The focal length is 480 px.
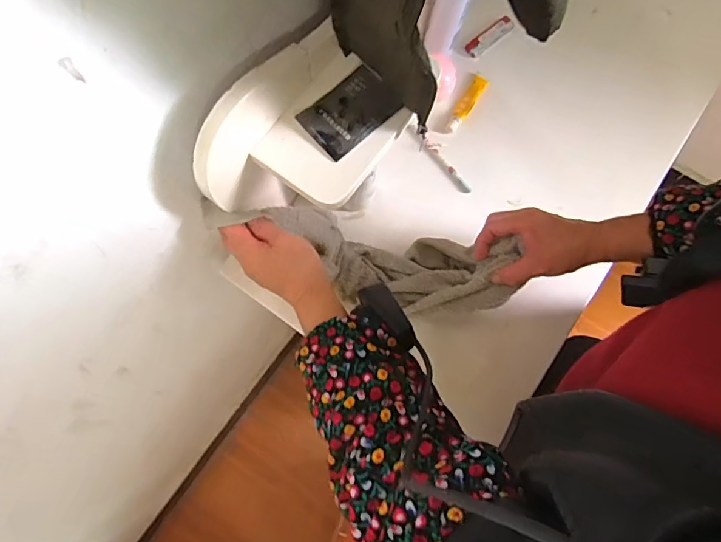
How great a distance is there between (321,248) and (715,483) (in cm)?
41.5

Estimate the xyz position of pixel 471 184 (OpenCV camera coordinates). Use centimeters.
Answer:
(14.5, -11.3, 63.1)

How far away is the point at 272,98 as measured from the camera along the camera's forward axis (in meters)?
0.430

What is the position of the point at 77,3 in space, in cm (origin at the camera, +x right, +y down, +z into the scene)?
(-16.7, -15.8, 28.5)

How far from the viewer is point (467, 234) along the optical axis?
62.5 centimetres

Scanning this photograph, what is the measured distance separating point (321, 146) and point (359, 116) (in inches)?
1.85

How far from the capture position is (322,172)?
44.4cm

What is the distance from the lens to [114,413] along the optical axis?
0.654m

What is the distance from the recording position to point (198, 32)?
0.386 metres

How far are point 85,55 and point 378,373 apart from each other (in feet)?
0.984

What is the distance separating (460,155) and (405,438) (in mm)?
423

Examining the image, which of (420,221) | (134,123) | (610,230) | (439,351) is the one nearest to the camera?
(134,123)

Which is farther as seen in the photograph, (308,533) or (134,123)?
(308,533)

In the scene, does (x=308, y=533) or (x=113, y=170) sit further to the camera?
(x=308, y=533)

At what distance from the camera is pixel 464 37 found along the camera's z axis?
0.687 m

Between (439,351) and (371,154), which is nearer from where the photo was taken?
(371,154)

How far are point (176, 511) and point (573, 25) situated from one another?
4.207 feet

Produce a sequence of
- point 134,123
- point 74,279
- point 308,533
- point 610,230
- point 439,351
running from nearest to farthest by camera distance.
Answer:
1. point 134,123
2. point 74,279
3. point 610,230
4. point 439,351
5. point 308,533

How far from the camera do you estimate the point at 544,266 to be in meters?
0.490

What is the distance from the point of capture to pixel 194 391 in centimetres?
93.3

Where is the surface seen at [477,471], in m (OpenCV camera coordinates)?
(0.069, 0.119, 0.287)

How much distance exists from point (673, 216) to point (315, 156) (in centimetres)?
32.3

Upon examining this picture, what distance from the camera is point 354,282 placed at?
579mm
